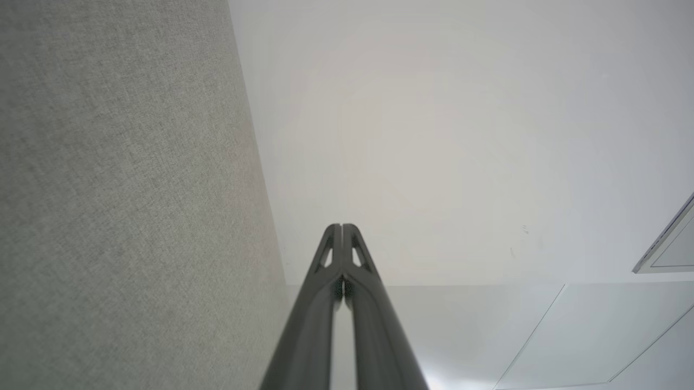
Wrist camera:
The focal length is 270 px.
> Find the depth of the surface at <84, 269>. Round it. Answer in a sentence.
The estimated depth of the surface at <84, 269> from the camera is 5 inches.
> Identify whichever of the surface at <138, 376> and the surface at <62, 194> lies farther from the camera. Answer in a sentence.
In terms of distance to the camera, between the surface at <138, 376> and the surface at <62, 194> the larger belongs to the surface at <138, 376>.
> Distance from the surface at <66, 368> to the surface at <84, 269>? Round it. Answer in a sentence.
Measured point to point, the surface at <84, 269> and the surface at <66, 368> are 2 inches apart.
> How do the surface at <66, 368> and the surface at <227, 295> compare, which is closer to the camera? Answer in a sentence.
In the depth comparison of the surface at <66, 368> and the surface at <227, 295>, the closer one is the surface at <66, 368>.
